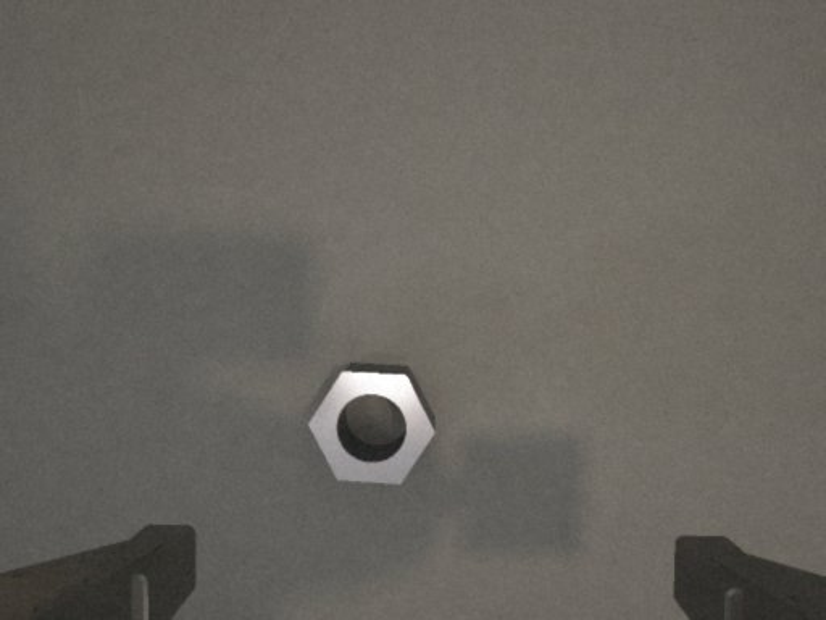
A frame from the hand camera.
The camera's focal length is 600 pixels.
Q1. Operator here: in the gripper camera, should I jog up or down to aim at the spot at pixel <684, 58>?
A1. Up.

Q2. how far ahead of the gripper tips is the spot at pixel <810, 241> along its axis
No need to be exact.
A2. 8 centimeters.

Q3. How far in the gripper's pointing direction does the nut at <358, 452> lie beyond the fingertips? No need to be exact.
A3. 7 centimeters.

